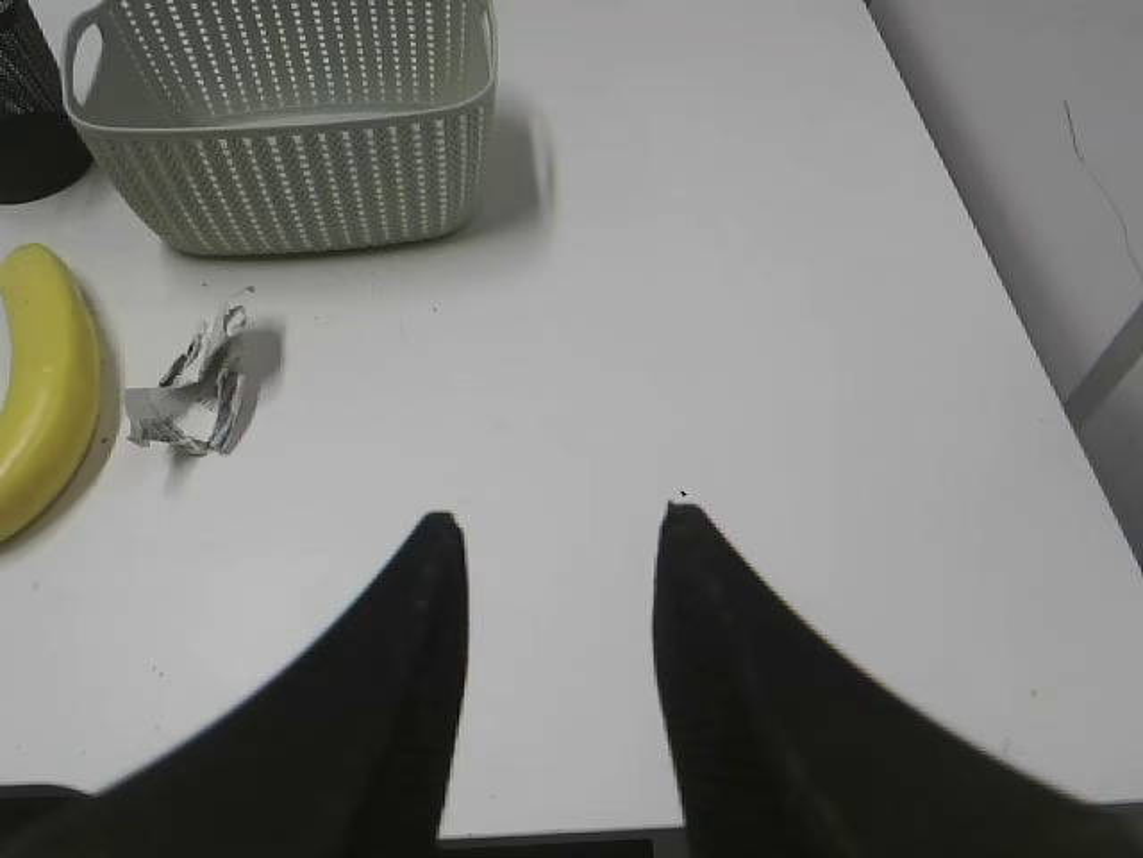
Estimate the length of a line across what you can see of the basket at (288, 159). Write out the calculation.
Real span ≈ 18.6 cm
Opposite edges: (77, 127), (488, 127)
Span in pixels = 488 - 77 = 411 px
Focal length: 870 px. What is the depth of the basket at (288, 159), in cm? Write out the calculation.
Depth = focal length × real span / span in pixels = 870 × 18.6 / 411 = 39.4 cm
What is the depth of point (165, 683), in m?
0.335
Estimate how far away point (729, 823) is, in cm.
8.2
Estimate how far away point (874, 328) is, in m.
0.450
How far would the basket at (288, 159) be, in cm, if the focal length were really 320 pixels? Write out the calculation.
Depth = focal length × real span / span in pixels = 320 × 18.6 / 411 = 14.5 cm
